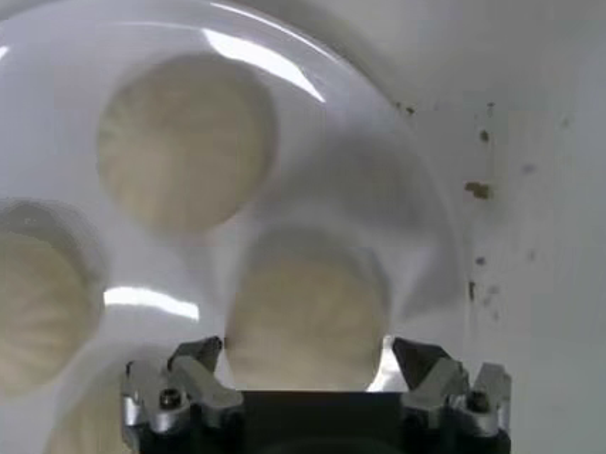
(1) Which is nearest the camera out of the spot at (77, 81) and the spot at (520, 107)?
Solution: The spot at (77, 81).
(2) For the log: distance between the spot at (259, 209) and the spot at (9, 84)? (in centimetres)
Solution: 13.4 cm.
(3) Give me the direct distance from the spot at (520, 107) to the spot at (94, 203). (in centimetres)
Solution: 23.3 cm.
(4) What distance separates the spot at (9, 84) from the camera? (in centimetres)
Solution: 21.7 cm.
(5) What depth would a depth sensor at the camera report for the spot at (94, 203)? (in centimetres)
Solution: 23.4 cm.
(6) Estimate the distance from the camera to the spot at (153, 233). (in centimetres)
Solution: 23.8 cm.
(7) Check whether the distance from the camera to the spot at (259, 209) is below 50 cm. (Y/N)
Solution: Y.
